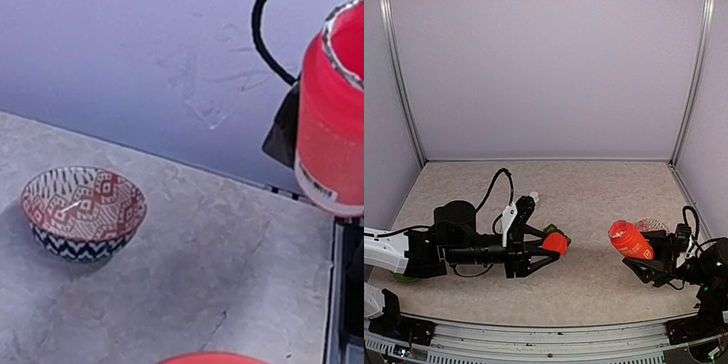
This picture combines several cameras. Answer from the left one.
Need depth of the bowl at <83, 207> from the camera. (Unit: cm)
About 50.4 cm
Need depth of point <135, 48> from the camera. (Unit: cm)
About 69.7 cm
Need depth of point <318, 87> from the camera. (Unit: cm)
About 15.5 cm
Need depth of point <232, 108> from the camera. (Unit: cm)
About 69.7 cm
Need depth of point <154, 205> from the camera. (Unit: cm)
About 56.4 cm
